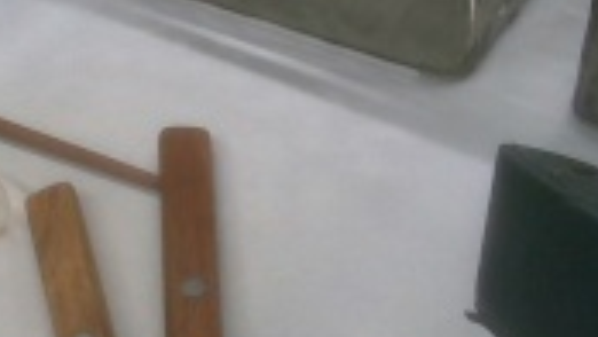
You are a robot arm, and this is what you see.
- Pixel (592,324) or pixel (335,221), farther from camera?
- Pixel (335,221) is deeper.
- what depth is pixel (84,242) at
- Roughly 206 millimetres from the viewpoint.
- What is the depth value of pixel (537,328)?
- Somewhere near 97 millimetres.
